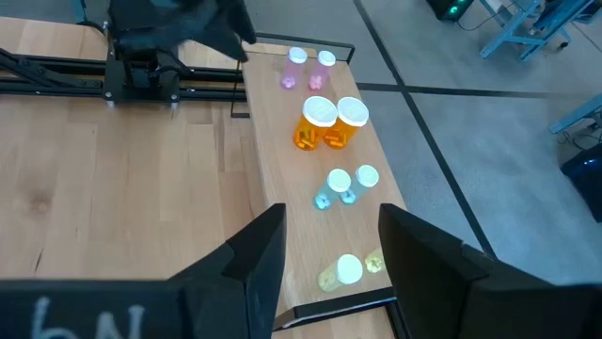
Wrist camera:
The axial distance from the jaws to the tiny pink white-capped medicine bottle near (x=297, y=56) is 38.0 cm.
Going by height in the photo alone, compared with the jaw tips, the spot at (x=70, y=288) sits lower.
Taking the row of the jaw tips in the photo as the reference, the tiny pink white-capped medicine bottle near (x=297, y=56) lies above it.
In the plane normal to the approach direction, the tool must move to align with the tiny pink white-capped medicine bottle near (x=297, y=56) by 1.6 cm left and 5.4 cm up.
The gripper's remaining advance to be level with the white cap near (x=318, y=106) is 30.1 cm.
